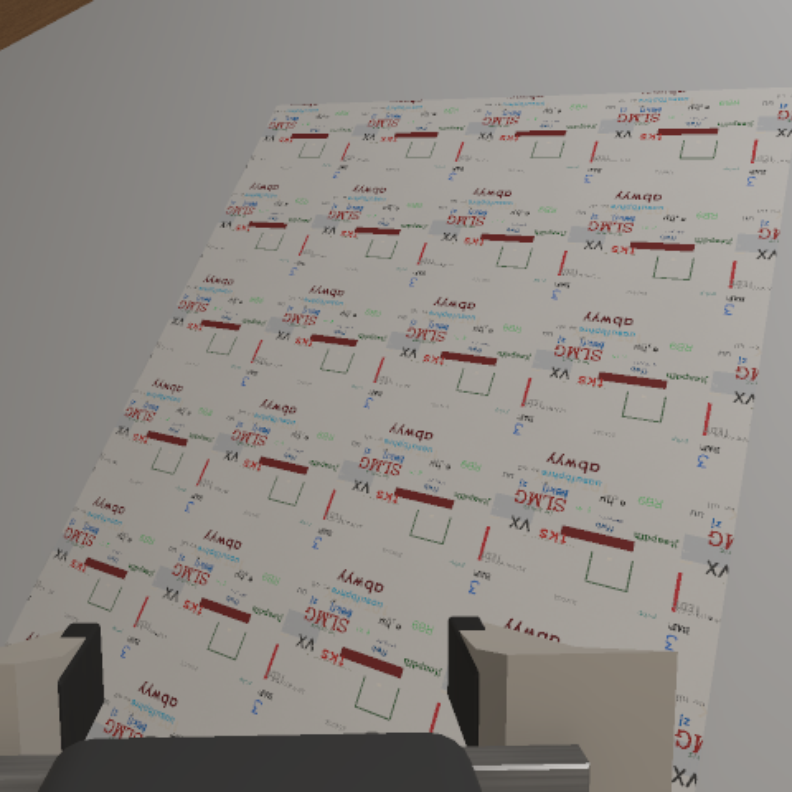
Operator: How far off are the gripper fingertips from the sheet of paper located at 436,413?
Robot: 105 mm.
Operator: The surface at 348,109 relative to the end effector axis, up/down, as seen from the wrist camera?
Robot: Offset is 165 mm up.
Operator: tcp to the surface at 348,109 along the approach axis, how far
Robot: I'd say 187 mm.
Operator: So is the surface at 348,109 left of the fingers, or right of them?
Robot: I'd say right.
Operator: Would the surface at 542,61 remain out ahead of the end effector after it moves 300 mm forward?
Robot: Nope.
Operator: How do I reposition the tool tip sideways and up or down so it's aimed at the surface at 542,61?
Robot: 103 mm right and 177 mm up to line up with the surface at 542,61.
